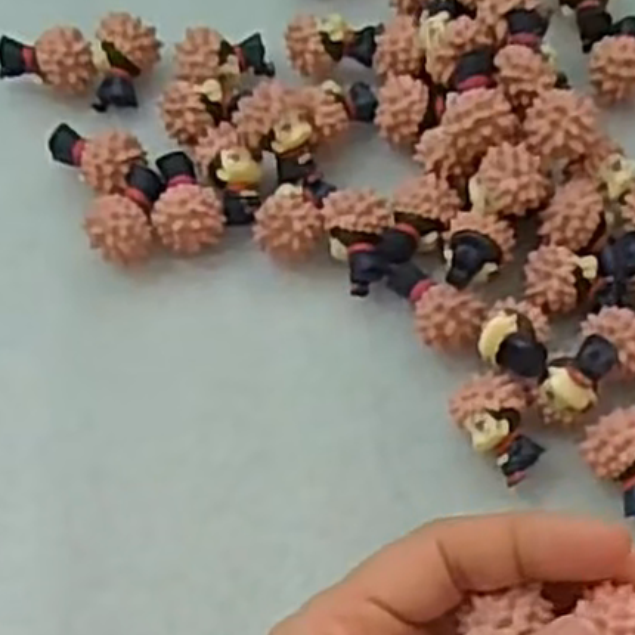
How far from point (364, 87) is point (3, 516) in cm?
17.1

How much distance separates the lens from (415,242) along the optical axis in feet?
1.131

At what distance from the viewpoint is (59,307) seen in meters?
0.362

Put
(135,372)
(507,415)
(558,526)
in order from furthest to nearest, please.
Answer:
(135,372)
(507,415)
(558,526)

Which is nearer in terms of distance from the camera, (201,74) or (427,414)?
(427,414)

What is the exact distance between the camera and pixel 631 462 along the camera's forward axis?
300mm

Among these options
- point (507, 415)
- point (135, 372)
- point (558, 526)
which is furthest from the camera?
point (135, 372)

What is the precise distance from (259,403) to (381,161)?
0.091 meters

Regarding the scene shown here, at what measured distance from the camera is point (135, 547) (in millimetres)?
321

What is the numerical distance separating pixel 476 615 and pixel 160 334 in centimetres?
14.7

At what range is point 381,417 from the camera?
33.3cm

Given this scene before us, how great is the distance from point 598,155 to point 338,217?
3.15 inches

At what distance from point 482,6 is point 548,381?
0.410 ft

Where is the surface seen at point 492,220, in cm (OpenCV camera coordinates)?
(5.2, -2.9, 33.9)

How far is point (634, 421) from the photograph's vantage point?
30.2 cm

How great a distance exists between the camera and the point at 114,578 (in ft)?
1.041

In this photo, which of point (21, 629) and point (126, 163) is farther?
point (126, 163)

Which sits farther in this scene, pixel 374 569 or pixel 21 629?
pixel 21 629

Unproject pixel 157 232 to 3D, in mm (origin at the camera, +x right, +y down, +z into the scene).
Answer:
(-48, -25, 354)

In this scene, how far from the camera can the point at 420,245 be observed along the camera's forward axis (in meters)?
0.345

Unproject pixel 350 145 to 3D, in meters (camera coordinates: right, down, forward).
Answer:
(0.011, -0.055, 0.372)

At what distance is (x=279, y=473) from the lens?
0.328 m

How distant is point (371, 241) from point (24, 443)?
0.384 feet
